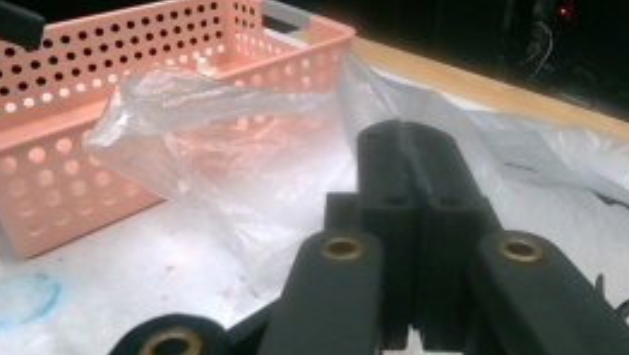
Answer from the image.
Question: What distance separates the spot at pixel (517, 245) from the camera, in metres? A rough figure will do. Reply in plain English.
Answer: The camera sees the spot at pixel (517, 245) at a depth of 0.07 m.

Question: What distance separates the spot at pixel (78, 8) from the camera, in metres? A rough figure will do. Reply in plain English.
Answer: The camera sees the spot at pixel (78, 8) at a depth of 1.22 m.

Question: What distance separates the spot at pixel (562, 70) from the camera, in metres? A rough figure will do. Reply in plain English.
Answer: The camera sees the spot at pixel (562, 70) at a depth of 1.90 m.

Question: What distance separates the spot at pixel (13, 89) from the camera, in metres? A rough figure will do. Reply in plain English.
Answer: The camera sees the spot at pixel (13, 89) at a depth of 0.47 m.

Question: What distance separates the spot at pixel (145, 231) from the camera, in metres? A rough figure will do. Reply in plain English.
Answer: The camera sees the spot at pixel (145, 231) at a depth of 0.35 m.

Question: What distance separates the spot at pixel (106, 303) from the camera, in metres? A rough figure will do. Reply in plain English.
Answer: The camera sees the spot at pixel (106, 303) at a depth of 0.30 m.

